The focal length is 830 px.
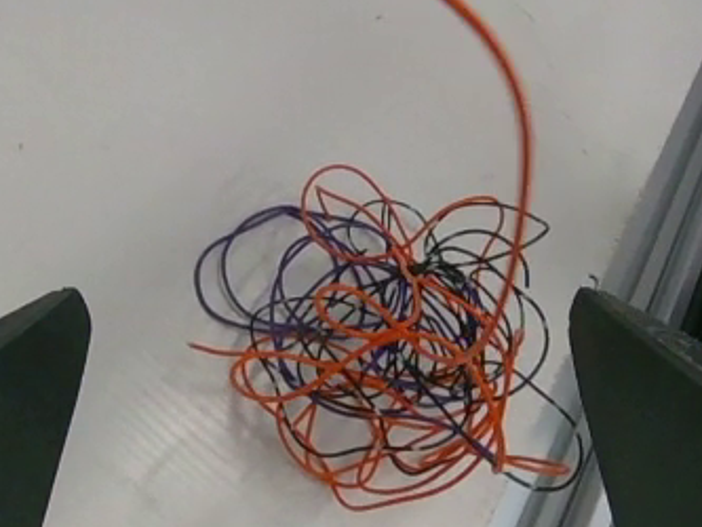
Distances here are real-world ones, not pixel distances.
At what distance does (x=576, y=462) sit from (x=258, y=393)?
152 mm

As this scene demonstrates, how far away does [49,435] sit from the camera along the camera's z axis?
0.434 feet

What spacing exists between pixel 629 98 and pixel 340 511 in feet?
1.04

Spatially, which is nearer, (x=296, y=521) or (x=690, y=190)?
(x=296, y=521)

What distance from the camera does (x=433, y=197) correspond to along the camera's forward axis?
0.42 meters

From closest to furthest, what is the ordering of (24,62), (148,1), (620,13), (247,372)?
(247,372) → (24,62) → (148,1) → (620,13)

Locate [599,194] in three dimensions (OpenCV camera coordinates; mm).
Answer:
(139, -39, 464)

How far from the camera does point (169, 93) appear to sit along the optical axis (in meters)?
0.39

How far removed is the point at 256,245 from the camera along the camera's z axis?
37.4cm

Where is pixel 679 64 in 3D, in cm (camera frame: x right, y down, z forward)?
(21.7, -13.2, 54.3)

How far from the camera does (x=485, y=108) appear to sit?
1.516 feet

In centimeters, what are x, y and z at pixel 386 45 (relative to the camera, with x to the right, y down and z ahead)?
(2.0, -12.2, 45.7)

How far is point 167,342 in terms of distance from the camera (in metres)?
0.34

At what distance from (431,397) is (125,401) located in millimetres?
129

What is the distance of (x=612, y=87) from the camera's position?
50.9cm

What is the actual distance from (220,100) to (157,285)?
0.10 metres

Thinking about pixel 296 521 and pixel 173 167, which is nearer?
pixel 296 521

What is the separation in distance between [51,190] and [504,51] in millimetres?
276

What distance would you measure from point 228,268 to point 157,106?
0.09m

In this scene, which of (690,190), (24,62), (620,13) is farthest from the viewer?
(620,13)

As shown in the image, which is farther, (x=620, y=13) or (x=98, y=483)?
(x=620, y=13)

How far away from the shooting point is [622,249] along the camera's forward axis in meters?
0.45

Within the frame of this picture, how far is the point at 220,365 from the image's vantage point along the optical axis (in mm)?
344
